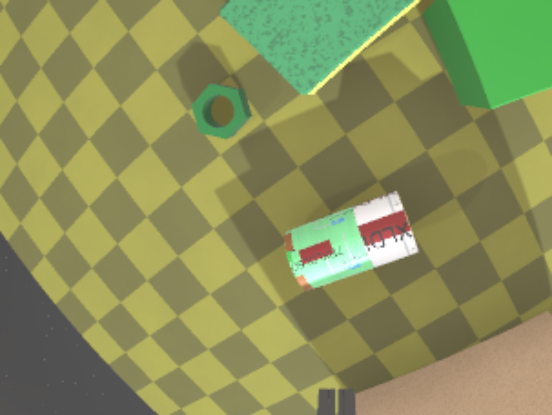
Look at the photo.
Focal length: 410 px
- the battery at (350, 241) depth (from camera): 19.1cm
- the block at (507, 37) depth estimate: 13.7cm
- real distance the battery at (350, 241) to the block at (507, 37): 11.5cm
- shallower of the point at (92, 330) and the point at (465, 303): the point at (465, 303)
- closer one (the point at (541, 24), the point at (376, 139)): the point at (541, 24)
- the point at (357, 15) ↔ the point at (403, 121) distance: 6.4cm
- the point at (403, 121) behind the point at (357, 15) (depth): 4.1cm
